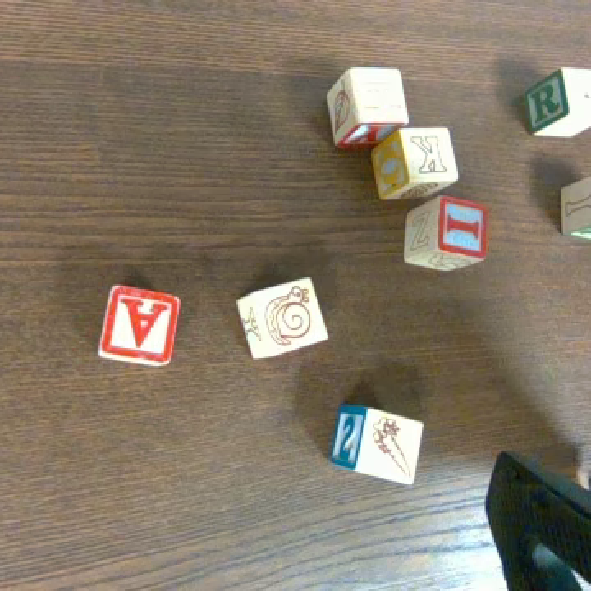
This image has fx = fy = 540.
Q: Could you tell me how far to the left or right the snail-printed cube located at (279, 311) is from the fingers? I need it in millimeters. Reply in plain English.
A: I need to move sideways to line up with the snail-printed cube located at (279, 311), and the move is 23 millimetres to the right.
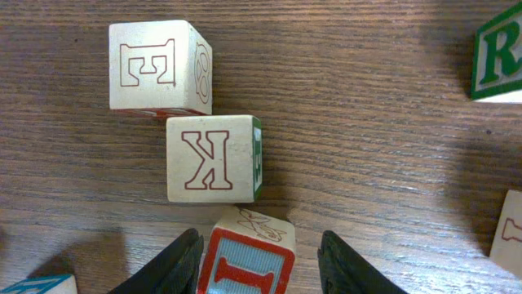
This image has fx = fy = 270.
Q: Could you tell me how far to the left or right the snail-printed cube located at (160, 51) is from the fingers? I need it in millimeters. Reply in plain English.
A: I need to move sideways to line up with the snail-printed cube located at (160, 51), and the move is 34 millimetres to the left.
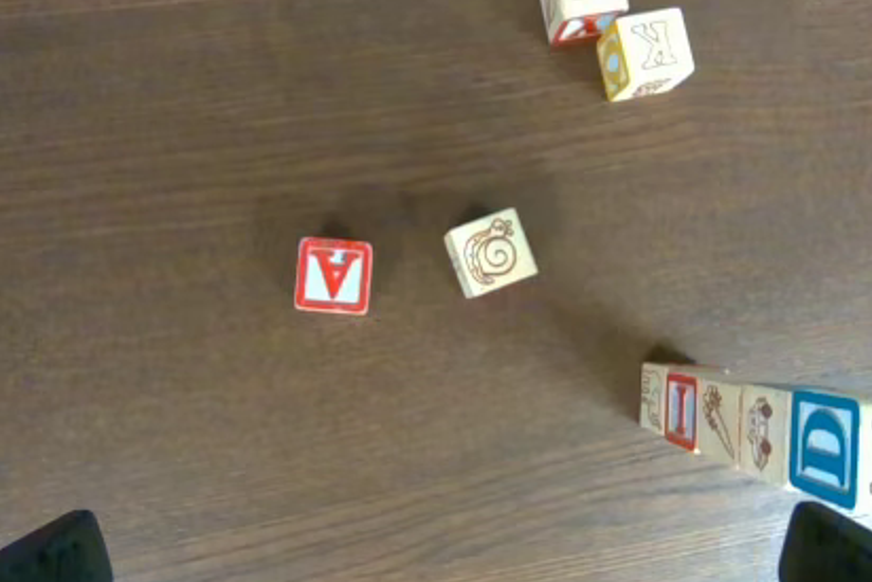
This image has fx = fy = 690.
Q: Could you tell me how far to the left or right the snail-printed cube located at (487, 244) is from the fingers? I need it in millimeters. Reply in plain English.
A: I need to move sideways to line up with the snail-printed cube located at (487, 244), and the move is 17 millimetres to the right.
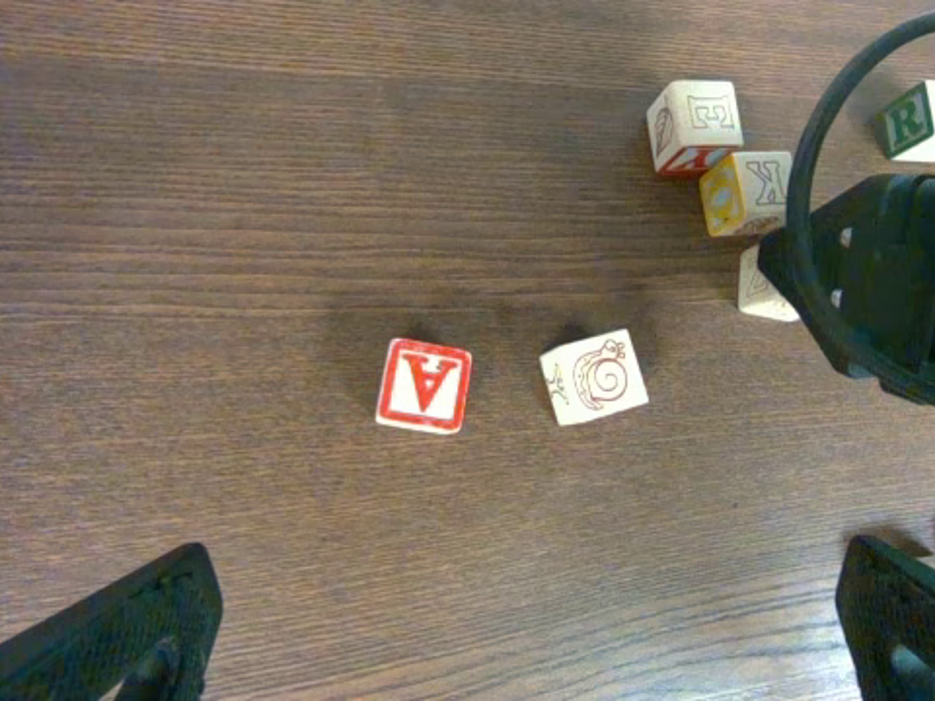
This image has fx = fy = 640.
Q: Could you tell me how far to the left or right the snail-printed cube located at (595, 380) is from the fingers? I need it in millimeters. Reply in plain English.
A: I need to move sideways to line up with the snail-printed cube located at (595, 380), and the move is 25 millimetres to the right.
